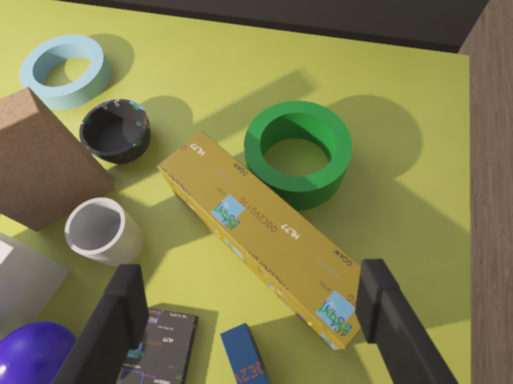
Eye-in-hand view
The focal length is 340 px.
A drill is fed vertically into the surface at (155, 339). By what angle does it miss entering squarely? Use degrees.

0

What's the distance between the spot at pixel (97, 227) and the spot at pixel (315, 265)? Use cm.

22

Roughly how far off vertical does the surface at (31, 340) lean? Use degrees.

54

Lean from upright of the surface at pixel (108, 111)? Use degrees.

10

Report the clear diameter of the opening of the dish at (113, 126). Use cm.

7

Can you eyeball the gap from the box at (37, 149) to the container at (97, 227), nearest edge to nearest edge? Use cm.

4

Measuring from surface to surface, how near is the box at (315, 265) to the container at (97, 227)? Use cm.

5

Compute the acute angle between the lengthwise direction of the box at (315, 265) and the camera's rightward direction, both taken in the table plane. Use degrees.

45

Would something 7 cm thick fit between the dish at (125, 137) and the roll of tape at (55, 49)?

no

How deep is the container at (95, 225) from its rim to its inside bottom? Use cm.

5

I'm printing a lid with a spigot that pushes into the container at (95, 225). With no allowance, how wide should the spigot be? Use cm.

5

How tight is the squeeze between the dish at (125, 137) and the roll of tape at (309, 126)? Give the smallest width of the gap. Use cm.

11

